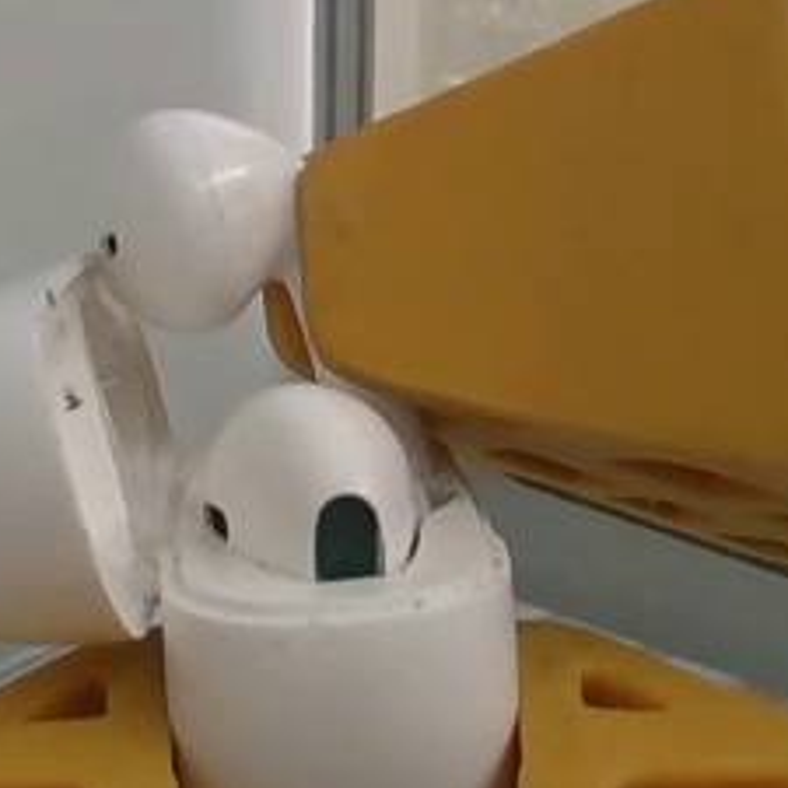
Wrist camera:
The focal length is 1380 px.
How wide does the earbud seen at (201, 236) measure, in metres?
0.013 metres
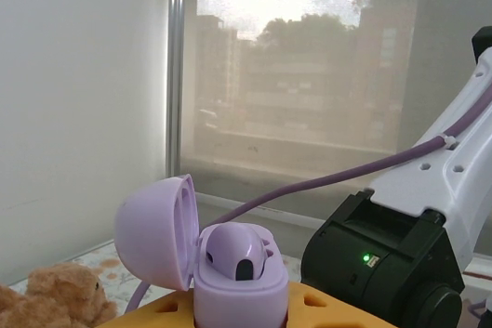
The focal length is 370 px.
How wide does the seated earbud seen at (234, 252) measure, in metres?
0.013 metres
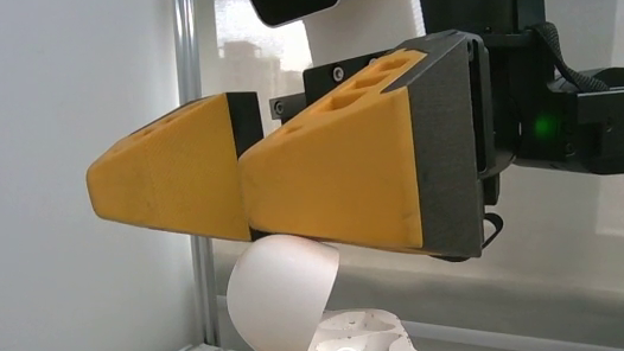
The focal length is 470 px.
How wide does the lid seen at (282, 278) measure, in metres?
0.018 metres
